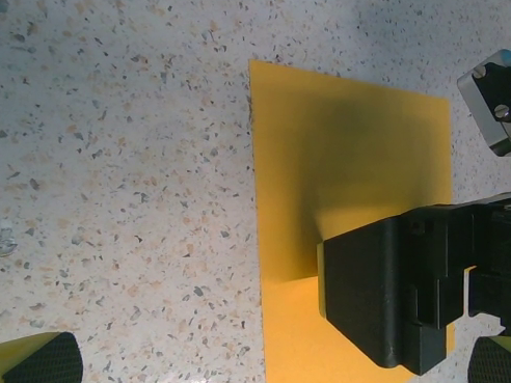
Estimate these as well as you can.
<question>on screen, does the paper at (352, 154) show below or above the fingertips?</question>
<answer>Above</answer>
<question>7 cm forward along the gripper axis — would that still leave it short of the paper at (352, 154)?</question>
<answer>Yes</answer>
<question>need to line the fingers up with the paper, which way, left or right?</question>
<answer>right</answer>
